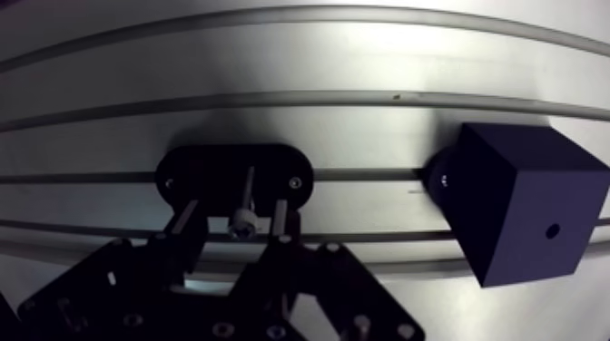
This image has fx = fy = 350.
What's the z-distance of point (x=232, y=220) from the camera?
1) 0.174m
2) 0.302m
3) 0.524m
1) 0.174m
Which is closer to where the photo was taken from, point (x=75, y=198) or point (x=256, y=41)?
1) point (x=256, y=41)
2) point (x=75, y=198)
1) point (x=256, y=41)
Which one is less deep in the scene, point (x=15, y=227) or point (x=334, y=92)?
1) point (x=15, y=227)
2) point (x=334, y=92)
2) point (x=334, y=92)
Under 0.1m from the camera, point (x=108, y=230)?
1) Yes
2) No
2) No
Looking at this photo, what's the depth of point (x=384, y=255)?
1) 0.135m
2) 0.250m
2) 0.250m
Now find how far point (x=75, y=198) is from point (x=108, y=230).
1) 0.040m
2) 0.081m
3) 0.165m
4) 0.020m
1) 0.040m
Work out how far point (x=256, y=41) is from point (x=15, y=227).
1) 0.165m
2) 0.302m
2) 0.302m
